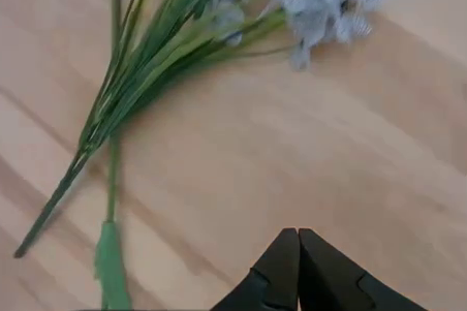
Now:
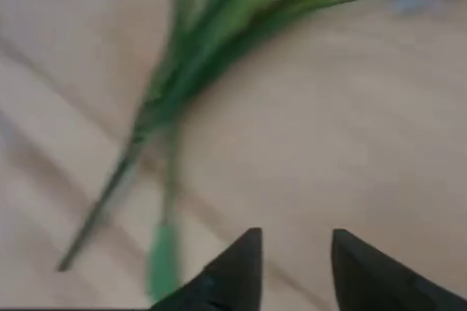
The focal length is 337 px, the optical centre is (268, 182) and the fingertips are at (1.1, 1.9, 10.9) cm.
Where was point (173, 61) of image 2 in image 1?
[113, 92]
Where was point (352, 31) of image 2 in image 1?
[260, 78]
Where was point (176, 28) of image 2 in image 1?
[117, 66]
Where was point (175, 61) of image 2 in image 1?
[114, 92]
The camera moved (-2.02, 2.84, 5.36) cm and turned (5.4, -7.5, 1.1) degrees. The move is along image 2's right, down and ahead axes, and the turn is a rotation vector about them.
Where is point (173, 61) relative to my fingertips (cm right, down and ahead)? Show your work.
Match in image 1: (113, 92)
Lens distortion: small
Without the rotation = (113, 92) rotated by (-5.4, 7.5, -1.1) degrees = (165, 131)
Shift in y = 131 - 61 = 70 px
Pixels from centre = 131 - 182 = -51 px
Depth = (focal length * move down - pixels from centre * move ahead) / shift = (337 * 2.84 - (-51) * 5.36) / 70 = (957.08 - (-273.36)) / 70 = 1230.44 / 70 = 17.6 cm
Right of the camera = (x - centre x) * depth / focal length = (173 - 268) * 17.6 / 337 = -5.0 cm
Down from the camera = (y - centre y) * depth / focal length = (61 - 182) * 17.6 / 337 = -6.3 cm
From the fingertips = (right, down, depth) - fingertips = (-5.0, -6.3, 17.6) - (1.1, 1.9, 10.9) = (-6.1, -8.2, 6.7) cm
Is that point where the fingertips would close? no
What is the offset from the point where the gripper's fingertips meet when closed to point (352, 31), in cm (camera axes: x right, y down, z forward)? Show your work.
Match in image 1: (260, 78)
Lens distortion: small
Without the rotation = (260, 78) rotated by (-5.4, 7.5, -1.1) degrees = (302, 111)
Shift in y = 111 - 31 = 80 px
Pixels from centre = 111 - 182 = -71 px
Depth = (focal length * move down - pixels from centre * move ahead) / shift = (337 * 2.84 - (-71) * 5.36) / 80 = (957.08 - (-380.56)) / 80 = 1337.64 / 80 = 16.7 cm
Right of the camera = (x - centre x) * depth / focal length = (352 - 268) * 16.7 / 337 = 4.2 cm
Down from the camera = (y - centre y) * depth / focal length = (31 - 182) * 16.7 / 337 = -7.5 cm
From the fingertips = (right, down, depth) - fingertips = (4.2, -7.5, 16.7) - (1.1, 1.9, 10.9) = (3.1, -9.4, 5.8) cm
Is that point where the fingertips would close? no
